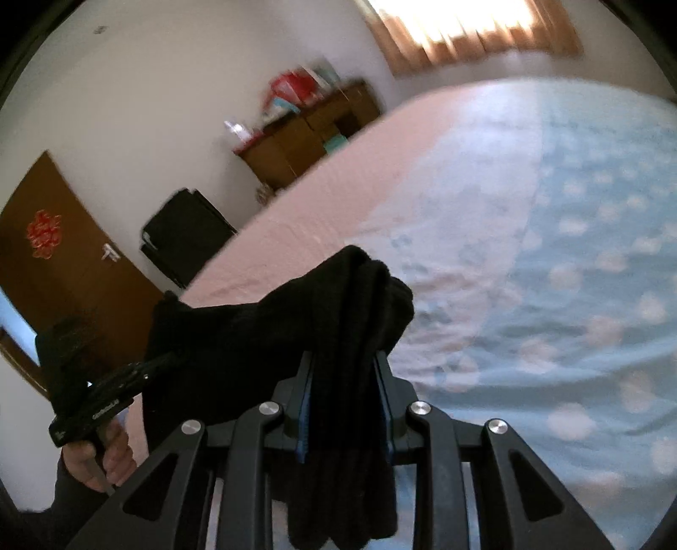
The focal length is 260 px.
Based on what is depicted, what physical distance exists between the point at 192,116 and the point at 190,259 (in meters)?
1.22

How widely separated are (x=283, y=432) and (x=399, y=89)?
7.631ft

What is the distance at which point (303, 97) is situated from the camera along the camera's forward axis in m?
1.73

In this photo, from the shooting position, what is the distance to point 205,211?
5.708ft

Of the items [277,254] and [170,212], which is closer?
[277,254]

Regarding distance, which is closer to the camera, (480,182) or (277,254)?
(480,182)

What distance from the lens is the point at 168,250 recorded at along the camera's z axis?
1615mm

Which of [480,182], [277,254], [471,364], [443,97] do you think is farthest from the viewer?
[443,97]

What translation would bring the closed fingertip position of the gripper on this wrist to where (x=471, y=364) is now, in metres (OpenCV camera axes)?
(0.084, 0.010, 0.019)

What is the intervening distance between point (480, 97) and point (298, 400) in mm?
899

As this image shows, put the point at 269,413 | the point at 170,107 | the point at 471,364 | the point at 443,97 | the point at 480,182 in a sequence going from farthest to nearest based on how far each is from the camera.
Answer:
the point at 170,107 > the point at 443,97 > the point at 480,182 > the point at 471,364 > the point at 269,413

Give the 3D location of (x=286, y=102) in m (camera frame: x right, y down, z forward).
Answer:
(-0.441, -1.556, 1.676)

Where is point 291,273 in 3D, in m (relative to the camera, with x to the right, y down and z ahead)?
(-0.064, -0.025, 0.336)

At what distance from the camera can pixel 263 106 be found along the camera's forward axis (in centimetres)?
180.6

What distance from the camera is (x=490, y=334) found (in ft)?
0.51

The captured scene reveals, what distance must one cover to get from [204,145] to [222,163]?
0.790 feet

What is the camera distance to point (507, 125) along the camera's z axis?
33.9cm

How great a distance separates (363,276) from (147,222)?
2154mm

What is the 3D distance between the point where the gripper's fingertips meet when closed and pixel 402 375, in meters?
0.06

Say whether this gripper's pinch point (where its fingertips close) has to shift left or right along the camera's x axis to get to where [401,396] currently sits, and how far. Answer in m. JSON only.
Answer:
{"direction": "right", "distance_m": 0.021}

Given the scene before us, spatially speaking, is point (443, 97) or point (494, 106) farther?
point (443, 97)

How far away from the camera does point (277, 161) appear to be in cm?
172.5

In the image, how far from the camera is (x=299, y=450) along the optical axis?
65 mm

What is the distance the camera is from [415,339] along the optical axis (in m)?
0.18

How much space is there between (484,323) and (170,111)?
2431 mm

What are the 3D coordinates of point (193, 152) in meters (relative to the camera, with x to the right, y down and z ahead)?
(-1.187, -1.135, 1.625)

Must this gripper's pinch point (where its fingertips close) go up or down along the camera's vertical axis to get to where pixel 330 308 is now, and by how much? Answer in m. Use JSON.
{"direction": "up", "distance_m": 0.029}
